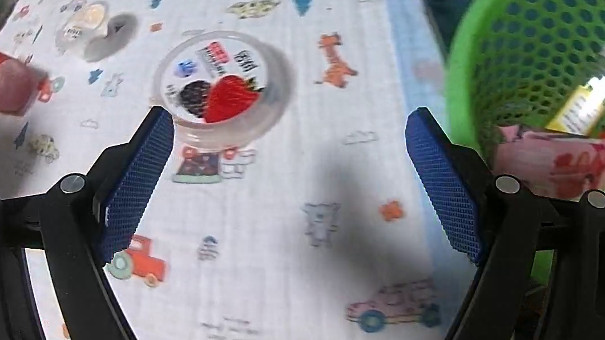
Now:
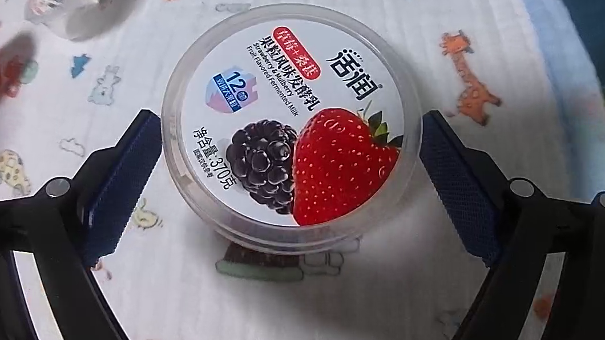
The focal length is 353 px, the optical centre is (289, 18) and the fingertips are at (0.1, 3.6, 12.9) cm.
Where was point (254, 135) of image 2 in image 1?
[192, 86]
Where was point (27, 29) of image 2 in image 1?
[55, 56]
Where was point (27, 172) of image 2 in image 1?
[57, 145]
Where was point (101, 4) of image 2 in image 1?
[108, 36]
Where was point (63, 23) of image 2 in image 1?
[82, 50]
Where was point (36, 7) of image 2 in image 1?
[64, 38]
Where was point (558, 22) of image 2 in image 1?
[414, 18]
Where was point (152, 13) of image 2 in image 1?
[142, 40]
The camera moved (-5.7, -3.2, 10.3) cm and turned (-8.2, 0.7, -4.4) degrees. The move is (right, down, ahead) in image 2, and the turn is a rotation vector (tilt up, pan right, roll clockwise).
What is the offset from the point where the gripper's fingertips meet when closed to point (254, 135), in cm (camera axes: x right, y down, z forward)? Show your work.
Match in image 1: (192, 86)
Lens distortion: small
With the camera's turn undone = (192, 86) rotated by (8.2, -0.7, 4.4) degrees = (186, 27)
Disparity in y = 27 - 135 = -108 px
Pixels from centre = 27 - 18 = 9 px
Depth = (focal length × move down - pixels from centre × move ahead) / disparity = (353 × (-3.2) - 9 × 10.3) / (-108) = (-1129.6 - 92.7) / (-108) = -1222.3 / (-108) = 11.3 cm
Right of the camera ≈ -1.2 cm
Down from the camera ≈ 3.9 cm
Offset = (right, down, depth) - fingertips = (-1.2, 3.9, 11.3) - (0.1, 3.6, 12.9) = (-1.3, 0.3, -1.6) cm
Is that point where the fingertips would close? yes
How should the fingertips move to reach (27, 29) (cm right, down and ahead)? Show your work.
Match in image 1: (55, 56)
Lens distortion: too large to triangulate
Depth ≈ 23.4 cm
Right of the camera ≈ -21.8 cm
Down from the camera ≈ 0.9 cm
Offset = (right, down, depth) - fingertips = (-21.8, 0.9, 23.4) - (0.1, 3.6, 12.9) = (-21.9, -2.7, 10.5) cm
Is that point where the fingertips would close? no
